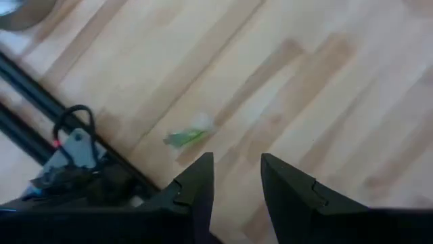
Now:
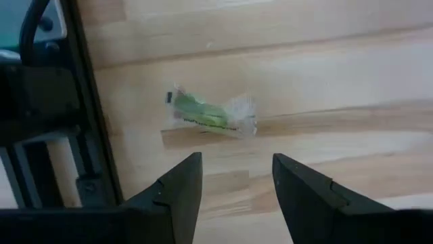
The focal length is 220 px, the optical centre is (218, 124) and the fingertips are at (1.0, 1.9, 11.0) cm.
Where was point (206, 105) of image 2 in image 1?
[184, 131]
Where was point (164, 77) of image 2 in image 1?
[159, 133]
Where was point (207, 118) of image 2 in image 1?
[189, 136]
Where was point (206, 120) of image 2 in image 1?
[190, 137]
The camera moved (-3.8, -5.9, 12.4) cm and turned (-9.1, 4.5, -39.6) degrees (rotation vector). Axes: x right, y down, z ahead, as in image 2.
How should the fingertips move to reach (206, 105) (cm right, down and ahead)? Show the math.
In image 1: (184, 131)
Lens distortion: small
With the camera's turn undone = (184, 131) rotated by (9.1, -4.5, 39.6) degrees = (182, 68)
Shift in y = 68 - 105 = -37 px
Pixels from centre = 68 - 124 = -56 px
Depth = (focal length * move down - pixels from centre * move ahead) / shift = (220 * (-5.9) - (-56) * 12.4) / (-37) = (-1298 - (-694.4)) / (-37) = -603.6 / (-37) = 16.3 cm
Right of the camera = (x - centre x) * depth / focal length = (206 - 218) * 16.3 / 220 = -0.9 cm
Down from the camera = (y - centre y) * depth / focal length = (105 - 124) * 16.3 / 220 = -1.4 cm
Offset = (right, down, depth) - fingertips = (-0.9, -1.4, 16.3) - (1.0, 1.9, 11.0) = (-1.9, -3.3, 5.3) cm
Between the fingers? no
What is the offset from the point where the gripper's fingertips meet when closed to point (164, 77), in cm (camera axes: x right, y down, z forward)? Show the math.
In image 1: (159, 133)
Lens distortion: small
With the camera's turn undone = (159, 133) rotated by (9.1, -4.5, 39.6) degrees = (160, 53)
Shift in y = 53 - 77 = -24 px
Pixels from centre = 53 - 124 = -71 px
Depth = (focal length * move down - pixels from centre * move ahead) / shift = (220 * (-5.9) - (-71) * 12.4) / (-24) = (-1298 - (-880.4)) / (-24) = -417.6 / (-24) = 17.4 cm
Right of the camera = (x - centre x) * depth / focal length = (164 - 218) * 17.4 / 220 = -4.3 cm
Down from the camera = (y - centre y) * depth / focal length = (77 - 124) * 17.4 / 220 = -3.7 cm
Offset = (right, down, depth) - fingertips = (-4.3, -3.7, 17.4) - (1.0, 1.9, 11.0) = (-5.3, -5.6, 6.4) cm
Between the fingers? no
